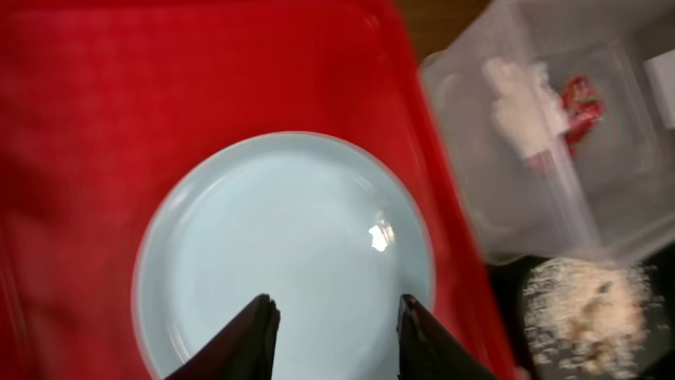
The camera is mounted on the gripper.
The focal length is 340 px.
Relative to my fingers, the red tray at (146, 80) is on my left.
As shown by the wrist cam, the gripper reaches the red tray in aim by moving up.
